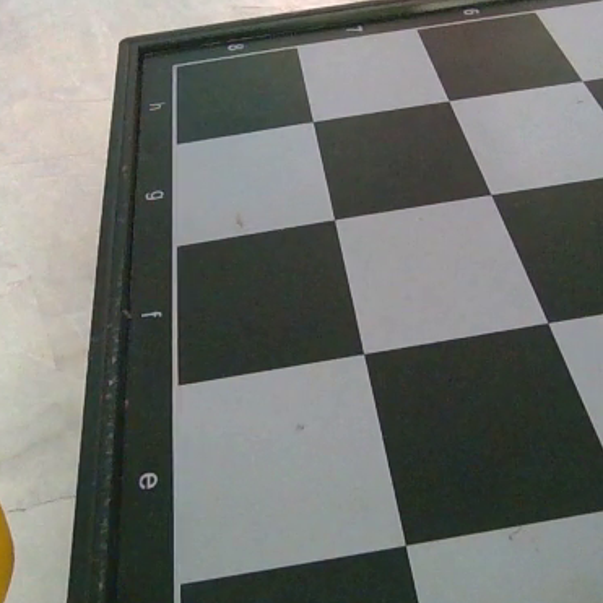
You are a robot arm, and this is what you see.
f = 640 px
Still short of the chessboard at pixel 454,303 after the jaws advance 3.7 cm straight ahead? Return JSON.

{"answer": true}

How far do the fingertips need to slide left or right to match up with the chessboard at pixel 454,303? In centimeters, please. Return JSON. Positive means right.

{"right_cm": 2.9}

